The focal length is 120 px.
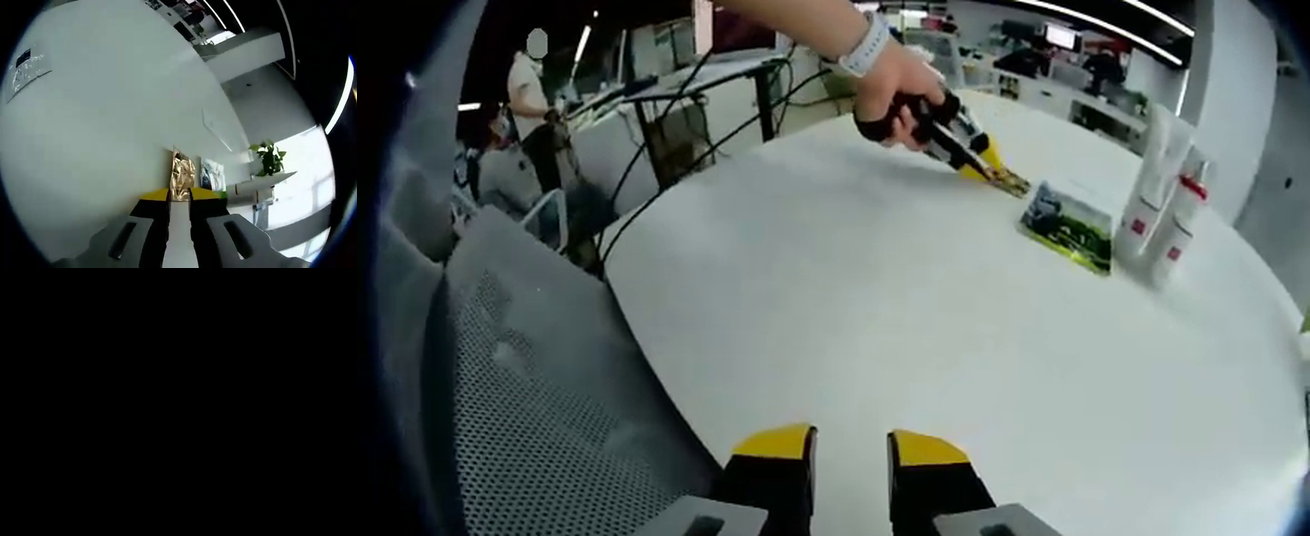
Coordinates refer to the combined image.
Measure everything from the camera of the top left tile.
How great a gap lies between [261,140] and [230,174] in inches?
92.01

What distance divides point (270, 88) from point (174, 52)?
3175mm

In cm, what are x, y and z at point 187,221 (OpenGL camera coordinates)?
(1.0, -12.0, -13.0)

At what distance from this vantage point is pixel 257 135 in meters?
2.173

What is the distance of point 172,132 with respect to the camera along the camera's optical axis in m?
0.168

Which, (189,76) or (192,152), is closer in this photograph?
(192,152)

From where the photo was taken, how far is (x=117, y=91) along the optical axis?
112mm

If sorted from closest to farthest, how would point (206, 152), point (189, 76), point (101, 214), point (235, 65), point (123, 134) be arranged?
1. point (101, 214)
2. point (123, 134)
3. point (206, 152)
4. point (189, 76)
5. point (235, 65)

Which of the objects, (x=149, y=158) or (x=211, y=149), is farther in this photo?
(x=211, y=149)

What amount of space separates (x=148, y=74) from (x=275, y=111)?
291.8 cm

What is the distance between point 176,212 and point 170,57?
0.323 meters

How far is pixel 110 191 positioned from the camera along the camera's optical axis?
7.7 centimetres

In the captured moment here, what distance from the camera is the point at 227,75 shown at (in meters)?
2.324

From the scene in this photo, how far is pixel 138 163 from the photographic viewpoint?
0.110m

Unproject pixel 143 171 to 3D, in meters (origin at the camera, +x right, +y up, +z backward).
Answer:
(-0.037, -0.037, -0.110)

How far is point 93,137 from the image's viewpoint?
0.262 feet

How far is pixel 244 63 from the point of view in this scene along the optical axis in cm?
198.8
